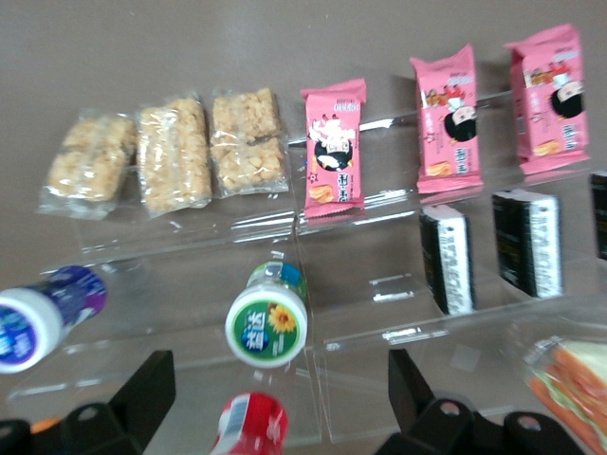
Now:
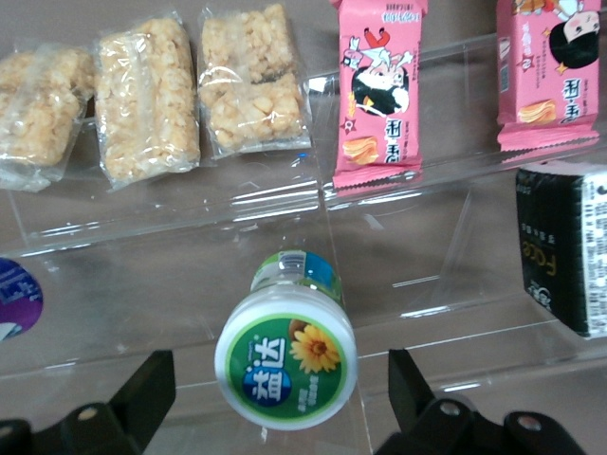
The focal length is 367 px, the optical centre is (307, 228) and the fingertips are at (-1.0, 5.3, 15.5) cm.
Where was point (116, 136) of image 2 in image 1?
[152, 181]
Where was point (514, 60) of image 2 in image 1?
[422, 135]
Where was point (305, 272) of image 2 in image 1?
[281, 276]
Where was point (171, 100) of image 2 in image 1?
[192, 157]
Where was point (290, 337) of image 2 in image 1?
[268, 312]
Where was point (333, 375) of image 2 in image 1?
[292, 334]
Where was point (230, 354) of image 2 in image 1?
[234, 322]
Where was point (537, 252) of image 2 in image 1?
[426, 264]
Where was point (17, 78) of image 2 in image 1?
[84, 140]
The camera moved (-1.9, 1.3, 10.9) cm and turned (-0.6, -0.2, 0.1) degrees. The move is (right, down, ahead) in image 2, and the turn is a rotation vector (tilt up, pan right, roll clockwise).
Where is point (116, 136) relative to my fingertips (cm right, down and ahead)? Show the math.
Same point in image 1: (152, 181)
Lens distortion: small
Corrected for the turn = (152, 181) rotated by (0.6, 0.2, -0.1) degrees = (153, 177)
Shift in y = 177 − 136 = 41 px
Pixels from centre = 177 − 228 = -51 px
Depth = (focal length × move down − pixels from centre × move ahead) ÷ shift = (367 × 1.3 − (-51) × 10.9) ÷ 41 = (477.1 − (-555.9)) ÷ 41 = 1033 ÷ 41 = 25.2 cm
Right of the camera = (x − centre x) × depth ÷ focal length = (116 − 307) × 25.2 ÷ 367 = -13.1 cm
Down from the camera = (y − centre y) × depth ÷ focal length = (136 − 228) × 25.2 ÷ 367 = -6.3 cm
Offset = (right, down, depth) − fingertips = (-13.1, -6.3, 25.2) − (-1.0, 5.3, 15.5) = (-12.1, -11.6, 9.7) cm
Would the fingertips close on that exact spot? no
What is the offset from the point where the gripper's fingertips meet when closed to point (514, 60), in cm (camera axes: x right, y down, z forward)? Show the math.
Same point in image 1: (422, 135)
Lens distortion: small
Corrected for the turn = (422, 135) rotated by (0.6, 0.2, -0.1) degrees = (424, 131)
Shift in x = 424 − 514 = -90 px
Pixels from centre = 424 − 307 = 117 px
Depth = (focal length × move right − pixels from centre × move ahead) ÷ shift = (367 × (-1.9) − 117 × 10.9) ÷ (-90) = (-697.3 − 1275.3) ÷ (-90) = -1972.6 ÷ (-90) = 21.9 cm
Right of the camera ≈ 12.5 cm
Down from the camera ≈ -10.2 cm
Offset = (right, down, depth) − fingertips = (12.5, -10.2, 21.9) − (-1.0, 5.3, 15.5) = (13.5, -15.5, 6.4) cm
Would the fingertips close on that exact spot? no
